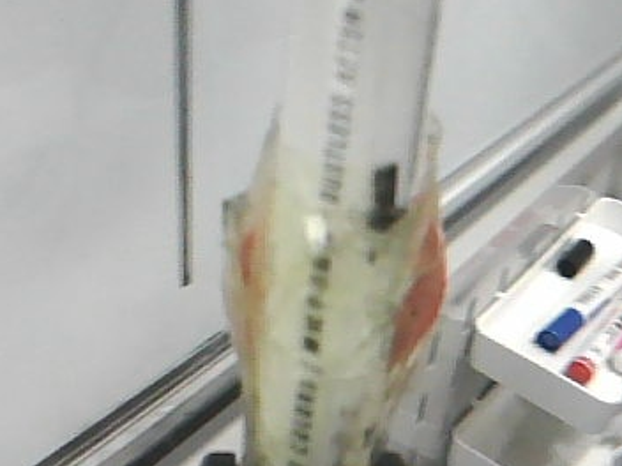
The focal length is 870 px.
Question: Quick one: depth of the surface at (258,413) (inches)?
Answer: about 3.8in

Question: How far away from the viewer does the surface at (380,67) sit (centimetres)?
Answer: about 8.2cm

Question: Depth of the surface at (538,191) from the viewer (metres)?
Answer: about 0.465m

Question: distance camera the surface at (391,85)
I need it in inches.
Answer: about 3.3in

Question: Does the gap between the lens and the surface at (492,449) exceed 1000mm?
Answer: no

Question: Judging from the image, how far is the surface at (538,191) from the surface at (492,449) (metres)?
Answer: about 0.166m

